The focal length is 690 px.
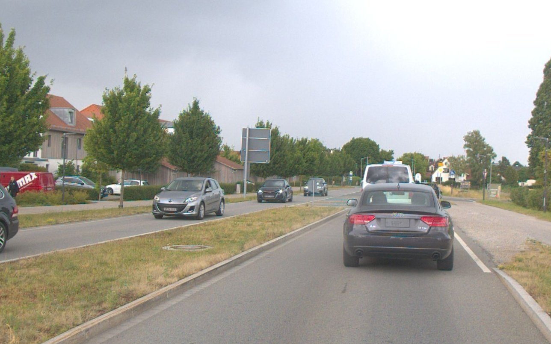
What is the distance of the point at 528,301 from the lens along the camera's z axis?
27.6 feet

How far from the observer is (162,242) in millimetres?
15146

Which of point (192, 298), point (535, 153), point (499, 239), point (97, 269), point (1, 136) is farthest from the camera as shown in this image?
point (535, 153)

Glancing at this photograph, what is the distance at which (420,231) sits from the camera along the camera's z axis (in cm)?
1071

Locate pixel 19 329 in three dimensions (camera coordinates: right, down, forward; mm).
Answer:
(-2380, 1401, 6363)

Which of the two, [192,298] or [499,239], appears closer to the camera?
[192,298]

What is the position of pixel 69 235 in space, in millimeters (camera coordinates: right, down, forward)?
(-5244, 1533, 17438)

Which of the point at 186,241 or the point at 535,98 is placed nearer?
the point at 186,241

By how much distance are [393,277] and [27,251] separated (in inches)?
281

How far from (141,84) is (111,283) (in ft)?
97.4

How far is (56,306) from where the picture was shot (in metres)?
6.70

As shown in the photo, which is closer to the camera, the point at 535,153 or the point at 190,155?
the point at 190,155

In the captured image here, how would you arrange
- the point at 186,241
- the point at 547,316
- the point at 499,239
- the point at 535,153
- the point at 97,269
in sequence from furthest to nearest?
the point at 535,153 → the point at 499,239 → the point at 186,241 → the point at 97,269 → the point at 547,316

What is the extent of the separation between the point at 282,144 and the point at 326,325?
64870 mm

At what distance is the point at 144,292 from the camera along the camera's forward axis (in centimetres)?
826

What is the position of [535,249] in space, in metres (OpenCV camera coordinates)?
(6.00, 1.71, 16.14)

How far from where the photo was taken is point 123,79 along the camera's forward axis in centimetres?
3734

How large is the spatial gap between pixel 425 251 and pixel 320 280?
1779 millimetres

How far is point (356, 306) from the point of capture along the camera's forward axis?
8274 mm

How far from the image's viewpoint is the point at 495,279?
1070 centimetres

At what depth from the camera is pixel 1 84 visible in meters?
23.9

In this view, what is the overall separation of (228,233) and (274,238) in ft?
5.56

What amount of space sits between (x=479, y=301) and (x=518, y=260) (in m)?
4.99
